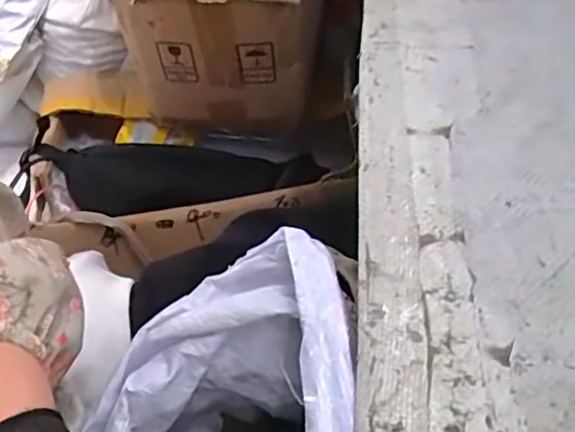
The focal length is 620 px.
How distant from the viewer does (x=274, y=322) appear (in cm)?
35.9

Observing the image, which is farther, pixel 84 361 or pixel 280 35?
pixel 280 35

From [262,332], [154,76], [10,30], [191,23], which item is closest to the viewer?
[262,332]

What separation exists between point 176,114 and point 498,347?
605mm

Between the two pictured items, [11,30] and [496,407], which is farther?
[11,30]

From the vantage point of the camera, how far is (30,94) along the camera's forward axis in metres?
1.059

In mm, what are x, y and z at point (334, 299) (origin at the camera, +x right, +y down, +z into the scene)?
(23, 41, 304)

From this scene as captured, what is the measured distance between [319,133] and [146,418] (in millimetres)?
574

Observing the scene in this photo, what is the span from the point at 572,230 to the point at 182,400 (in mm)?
227

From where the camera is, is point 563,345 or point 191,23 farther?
point 191,23

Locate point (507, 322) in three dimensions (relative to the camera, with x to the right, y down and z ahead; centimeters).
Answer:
(10.0, 4.9, 28.8)

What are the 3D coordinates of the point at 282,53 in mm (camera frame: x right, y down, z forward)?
(-6, -182, 694)

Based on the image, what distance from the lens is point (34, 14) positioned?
34.13 inches

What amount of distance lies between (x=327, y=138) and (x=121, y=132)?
29.3 centimetres

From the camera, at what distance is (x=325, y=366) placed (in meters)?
0.284

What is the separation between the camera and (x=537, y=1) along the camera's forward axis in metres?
0.436

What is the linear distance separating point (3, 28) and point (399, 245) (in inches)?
29.40

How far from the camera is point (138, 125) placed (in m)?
0.869

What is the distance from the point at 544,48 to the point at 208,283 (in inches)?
10.18

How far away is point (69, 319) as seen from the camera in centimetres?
30.4

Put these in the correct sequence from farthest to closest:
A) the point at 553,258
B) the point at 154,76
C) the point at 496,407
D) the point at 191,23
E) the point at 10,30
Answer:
the point at 10,30 > the point at 154,76 > the point at 191,23 > the point at 553,258 > the point at 496,407

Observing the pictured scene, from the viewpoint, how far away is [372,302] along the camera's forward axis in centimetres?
29.4

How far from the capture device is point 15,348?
0.846 feet
